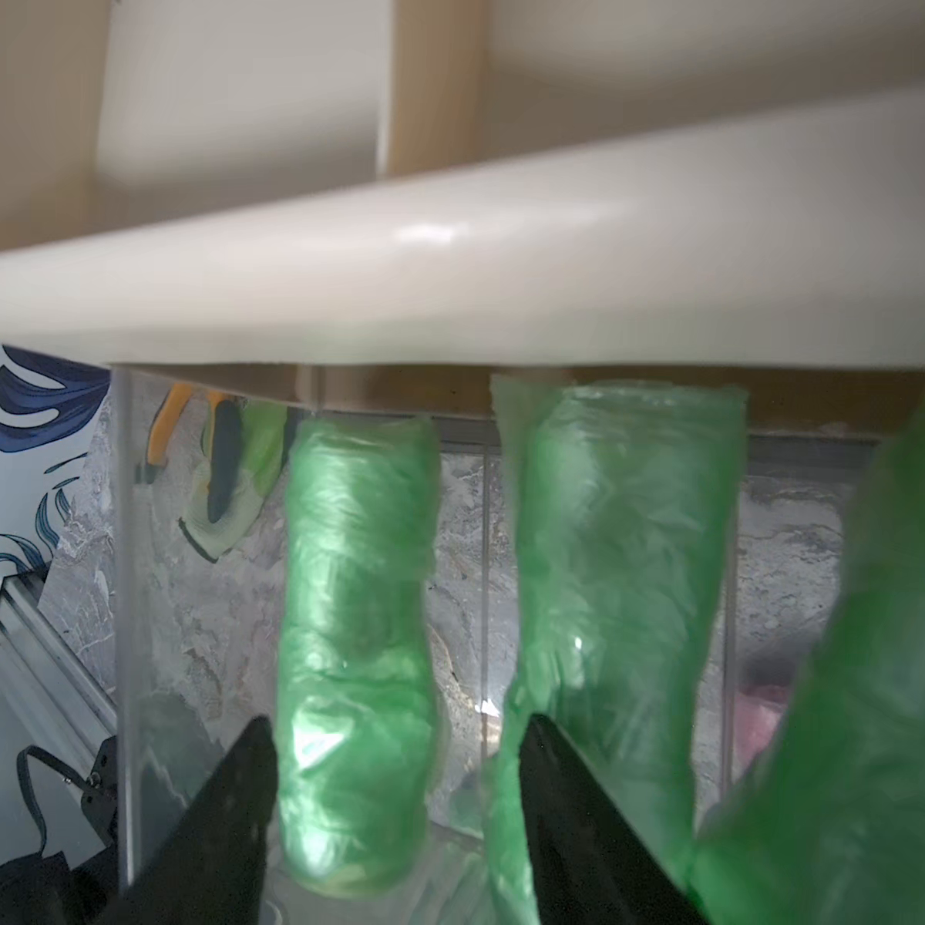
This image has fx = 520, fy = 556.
<question>How do I reposition the tool tip sideways and up or down so it's aimed at the green roll at (623, 464) (mm)? Use signs: + is left and down.</question>
<answer>-37, -47</answer>
<question>How much more forward travel do the fingers need to be level with the green roll at (623, 464) (mm)?</question>
<answer>16</answer>
